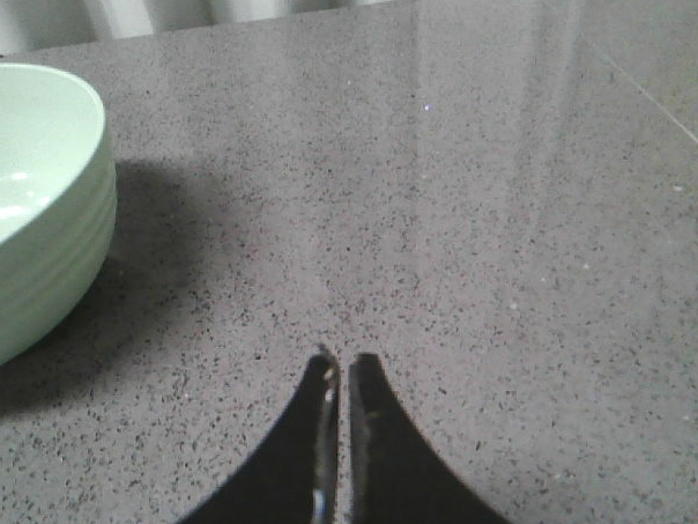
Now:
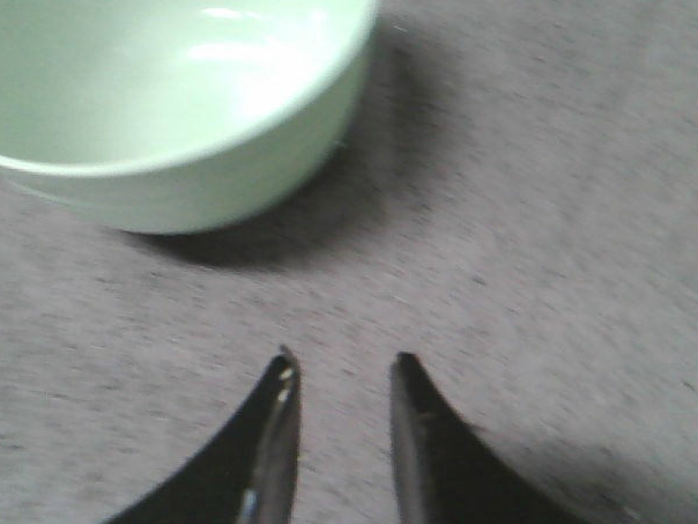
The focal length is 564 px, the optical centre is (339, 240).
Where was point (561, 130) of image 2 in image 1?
[317, 217]
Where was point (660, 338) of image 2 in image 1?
[418, 361]
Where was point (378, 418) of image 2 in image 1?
[167, 518]
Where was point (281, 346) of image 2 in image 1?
[61, 477]
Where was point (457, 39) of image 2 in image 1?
[224, 167]
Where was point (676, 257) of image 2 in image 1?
[422, 292]
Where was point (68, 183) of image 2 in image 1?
out of view
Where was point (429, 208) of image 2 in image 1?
[210, 307]
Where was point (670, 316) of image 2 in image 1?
[424, 341]
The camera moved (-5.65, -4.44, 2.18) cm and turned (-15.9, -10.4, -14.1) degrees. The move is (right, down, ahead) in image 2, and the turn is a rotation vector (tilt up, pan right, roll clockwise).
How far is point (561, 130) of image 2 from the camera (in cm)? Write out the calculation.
Same point in image 1: (317, 217)
Lens distortion: small
Without the rotation = (317, 217) rotated by (15.9, 10.4, 14.1) degrees = (448, 62)
Shift in x = 448 − 561 = -113 px
Pixels from centre = 448 − 339 = 109 px
Depth = (focal length × move right − pixels from centre × move ahead) ÷ shift = (564 × (-5.65) − 109 × 2.18) ÷ (-113) = (-3186.6 − 237.62) ÷ (-113) = -3424.22 ÷ (-113) = 30.3 cm
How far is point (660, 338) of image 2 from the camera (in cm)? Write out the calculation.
Same point in image 1: (418, 361)
Lens distortion: small
Without the rotation = (418, 361) rotated by (15.9, 10.4, 14.1) degrees = (509, 234)
Shift in x = 509 − 660 = -151 px
Pixels from centre = 509 − 339 = 170 px
Depth = (focal length × move right − pixels from centre × move ahead) ÷ shift = (564 × (-5.65) − 170 × 2.18) ÷ (-151) = (-3186.6 − 370.6) ÷ (-151) = -3557.2 ÷ (-151) = 23.6 cm
